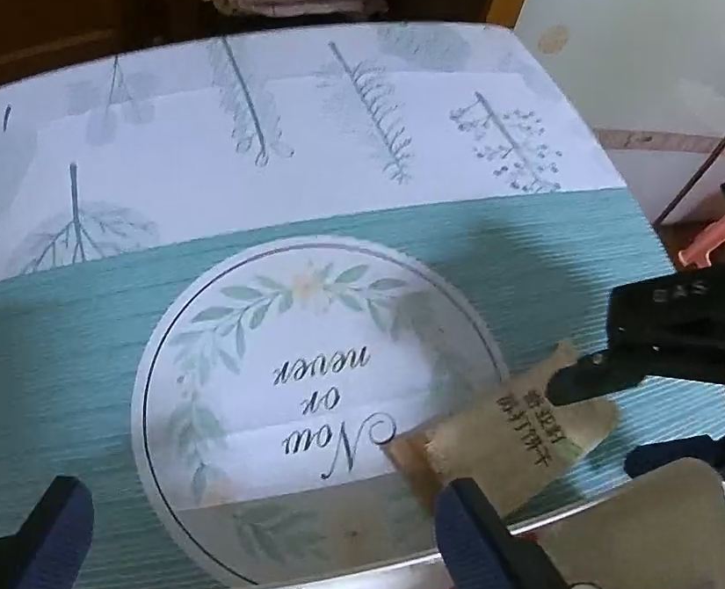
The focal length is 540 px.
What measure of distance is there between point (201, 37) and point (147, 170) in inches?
39.91

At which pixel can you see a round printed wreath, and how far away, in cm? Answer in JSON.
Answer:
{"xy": [313, 383], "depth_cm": 27.6}

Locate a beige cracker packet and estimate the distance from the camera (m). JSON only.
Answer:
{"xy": [515, 443], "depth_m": 0.265}

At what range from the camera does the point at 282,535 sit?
0.774 feet

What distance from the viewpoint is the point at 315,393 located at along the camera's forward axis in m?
0.274

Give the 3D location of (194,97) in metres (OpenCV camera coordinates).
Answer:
(-0.117, -0.147, 0.364)

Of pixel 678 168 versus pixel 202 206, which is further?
pixel 678 168

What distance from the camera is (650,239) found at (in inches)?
14.78

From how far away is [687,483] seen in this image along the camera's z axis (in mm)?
192

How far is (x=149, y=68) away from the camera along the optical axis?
376 mm

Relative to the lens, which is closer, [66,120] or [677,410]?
[677,410]

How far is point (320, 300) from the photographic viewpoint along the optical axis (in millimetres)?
299

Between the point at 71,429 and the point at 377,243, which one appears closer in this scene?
the point at 71,429

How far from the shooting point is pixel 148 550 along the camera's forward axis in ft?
0.723

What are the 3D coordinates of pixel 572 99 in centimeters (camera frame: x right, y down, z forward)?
(36.2, -32.6, 82.2)

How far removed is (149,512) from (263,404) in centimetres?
7.9

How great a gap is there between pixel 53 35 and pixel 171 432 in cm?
121.1

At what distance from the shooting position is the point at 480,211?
352mm

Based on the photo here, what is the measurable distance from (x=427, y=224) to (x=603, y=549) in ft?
0.715
